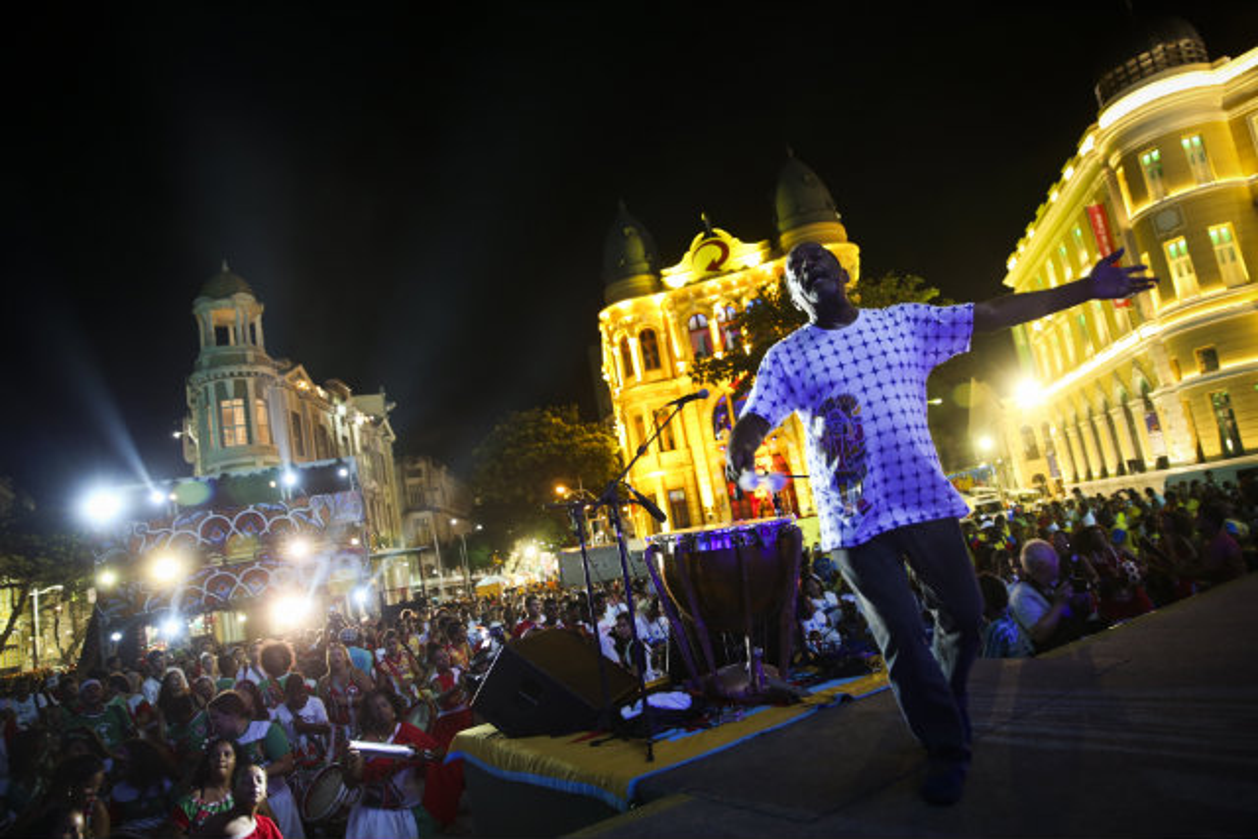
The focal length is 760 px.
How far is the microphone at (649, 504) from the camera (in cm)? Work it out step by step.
Opposite edges: (628, 485), (665, 521)
True span across the line of sight ≈ 30.8 cm
Span in the image = √((665 - 628)² + (521 - 485)²) = 52 px
Distance = focal length · true span / span in the image = 760 · 30.8 / 52 = 450.2 cm
